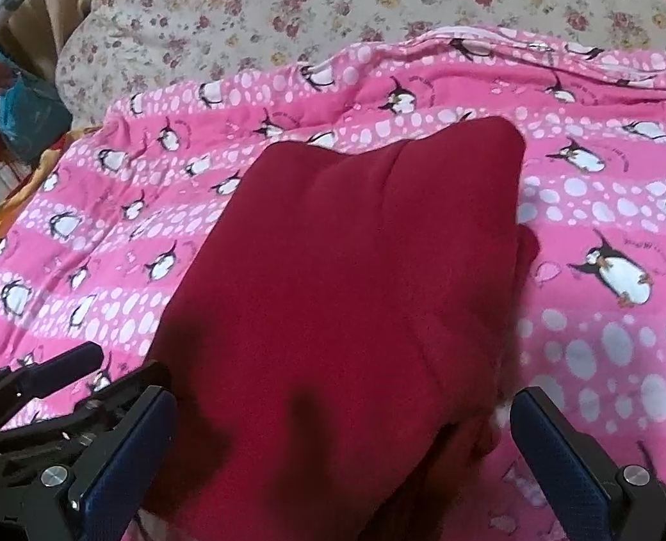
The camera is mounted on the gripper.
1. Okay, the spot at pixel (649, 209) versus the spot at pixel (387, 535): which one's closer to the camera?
The spot at pixel (387, 535).
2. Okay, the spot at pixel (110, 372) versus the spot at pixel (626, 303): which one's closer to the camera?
The spot at pixel (626, 303).
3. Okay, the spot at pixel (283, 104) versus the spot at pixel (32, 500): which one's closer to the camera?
The spot at pixel (32, 500).
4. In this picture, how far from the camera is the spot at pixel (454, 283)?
152 mm.
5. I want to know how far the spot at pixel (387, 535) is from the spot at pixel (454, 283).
100 mm.
